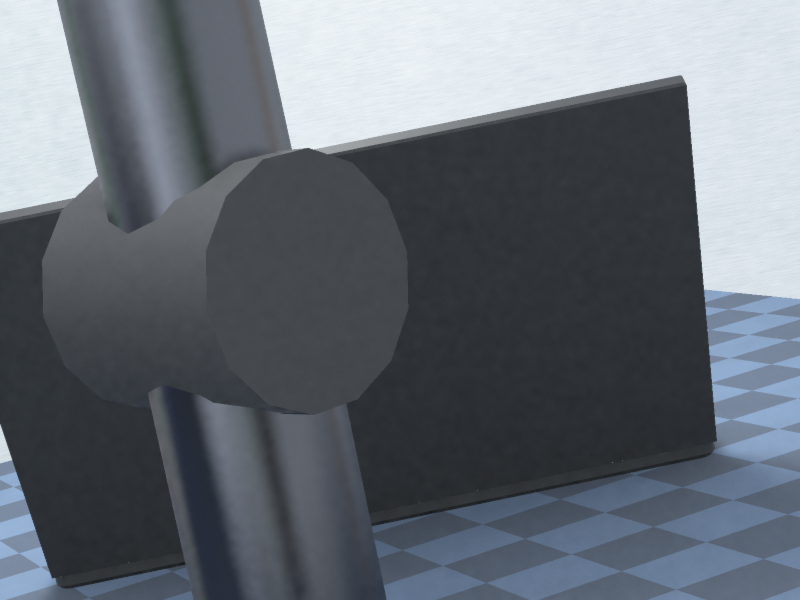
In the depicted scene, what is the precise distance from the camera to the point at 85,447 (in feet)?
3.08

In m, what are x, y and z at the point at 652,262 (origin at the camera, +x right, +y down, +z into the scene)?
(0.108, -0.016, 0.924)

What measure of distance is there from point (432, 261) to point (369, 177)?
0.05 m

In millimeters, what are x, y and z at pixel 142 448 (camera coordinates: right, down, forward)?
(-112, 65, 943)

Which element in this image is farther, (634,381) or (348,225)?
(634,381)

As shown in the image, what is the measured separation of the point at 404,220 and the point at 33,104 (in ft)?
8.30

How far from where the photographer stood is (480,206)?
896mm

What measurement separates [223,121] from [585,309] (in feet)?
1.17

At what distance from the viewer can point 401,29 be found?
3.32 meters

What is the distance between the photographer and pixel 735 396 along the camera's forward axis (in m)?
1.10

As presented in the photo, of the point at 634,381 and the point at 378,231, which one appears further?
the point at 634,381

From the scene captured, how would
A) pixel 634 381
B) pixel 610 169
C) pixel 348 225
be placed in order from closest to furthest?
pixel 348 225 → pixel 610 169 → pixel 634 381

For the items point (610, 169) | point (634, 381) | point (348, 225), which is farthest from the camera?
point (634, 381)

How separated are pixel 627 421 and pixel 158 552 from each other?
8.65 inches

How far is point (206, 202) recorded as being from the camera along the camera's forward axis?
0.60 meters

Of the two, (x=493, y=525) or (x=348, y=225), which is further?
(x=493, y=525)

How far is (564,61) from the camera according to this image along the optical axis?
333.0 cm

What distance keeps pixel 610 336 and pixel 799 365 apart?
0.23 meters

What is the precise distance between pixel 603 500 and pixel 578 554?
0.253ft

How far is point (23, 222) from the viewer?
870 millimetres

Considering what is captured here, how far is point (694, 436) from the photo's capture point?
3.222 ft

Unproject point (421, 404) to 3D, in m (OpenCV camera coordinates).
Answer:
(0.009, 0.046, 0.950)

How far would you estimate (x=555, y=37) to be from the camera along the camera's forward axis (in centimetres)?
332.5
